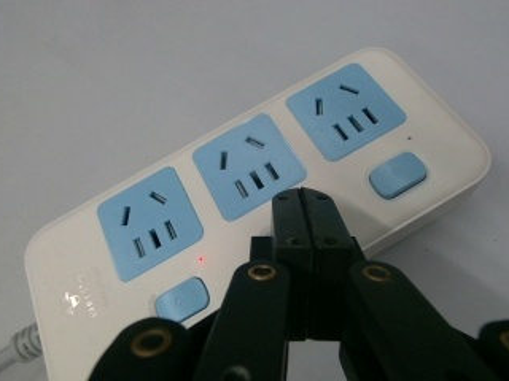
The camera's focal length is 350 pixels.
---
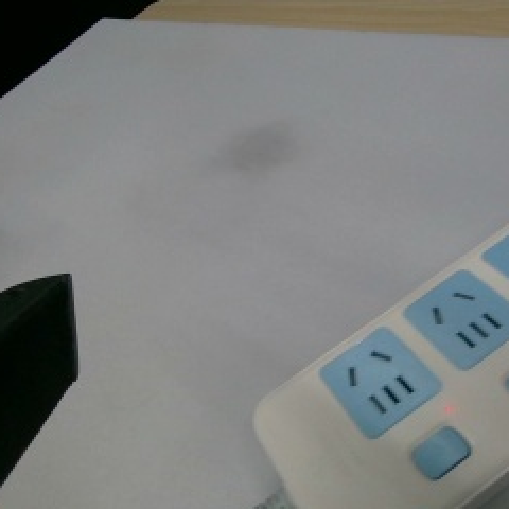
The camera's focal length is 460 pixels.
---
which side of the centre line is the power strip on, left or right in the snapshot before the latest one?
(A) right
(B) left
(A)

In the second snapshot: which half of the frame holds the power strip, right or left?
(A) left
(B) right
(B)

